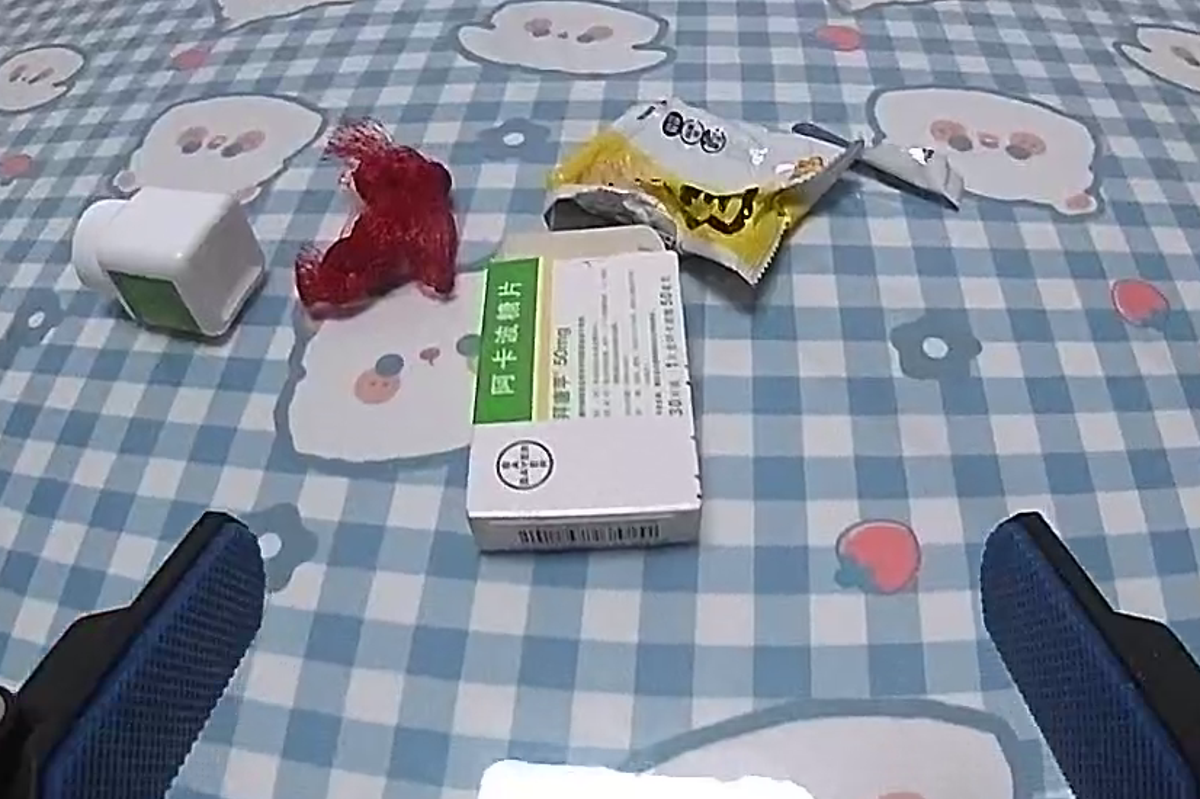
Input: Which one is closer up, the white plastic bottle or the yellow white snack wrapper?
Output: The white plastic bottle sits closer.
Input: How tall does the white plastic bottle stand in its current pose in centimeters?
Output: Its top is 4.1 cm up.
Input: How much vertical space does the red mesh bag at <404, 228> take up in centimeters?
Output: Its top is 2.8 cm up.
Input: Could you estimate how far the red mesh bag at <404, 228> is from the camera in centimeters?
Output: It's 30.3 cm away.
